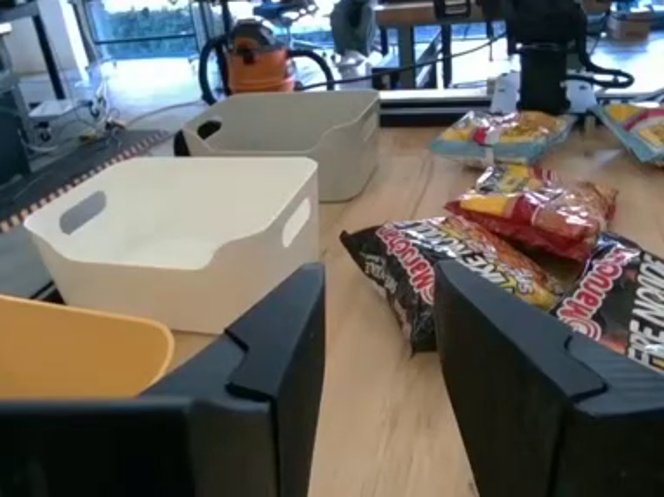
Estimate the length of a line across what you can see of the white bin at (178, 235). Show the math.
Real size ≈ 20.5 cm
Opposite edges: (37, 245), (317, 245)
Apparent size = 317 − 37 = 280 px
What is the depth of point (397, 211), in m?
0.55
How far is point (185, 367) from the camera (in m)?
0.07
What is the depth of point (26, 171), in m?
3.13
